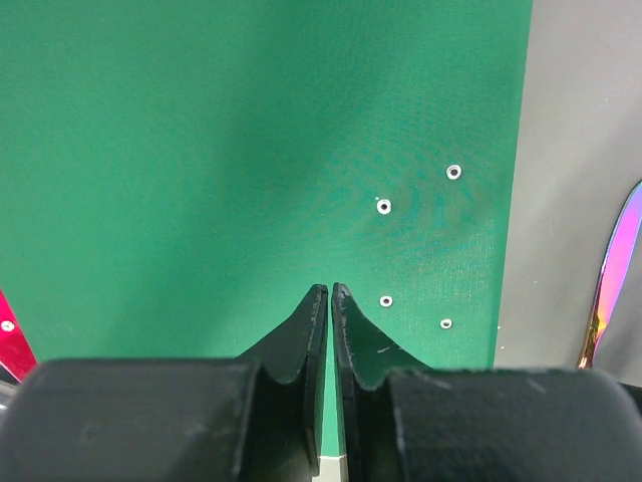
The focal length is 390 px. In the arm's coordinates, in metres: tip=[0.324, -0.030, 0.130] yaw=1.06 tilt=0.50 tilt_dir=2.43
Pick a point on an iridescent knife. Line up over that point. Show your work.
Iridescent knife: pixel (618, 255)
Where the gripper would land: (318, 242)
Offset right in the image ≈ 0.226 m
Offset up in the image ≈ -0.044 m
Image right, in the arm's axes = (cos(yaw), sin(yaw)) = (cos(1.06), sin(1.06)) = (0.489, 0.872)
Image up, in the arm's axes = (-sin(yaw), cos(yaw)) = (-0.872, 0.489)
Move = offset right × image right + offset up × image up = 0.226 × (0.489, 0.872) + (-0.044) × (-0.872, 0.489) = (0.149, 0.176) m
Target = tip + move = (0.324, -0.030) + (0.149, 0.176) = (0.473, 0.146) m
Length of the move = √(0.149² + 0.176²) = 0.231 m
Lined up to begin with (within 0.02 m)? 0.231 ≥ 0.02, so no
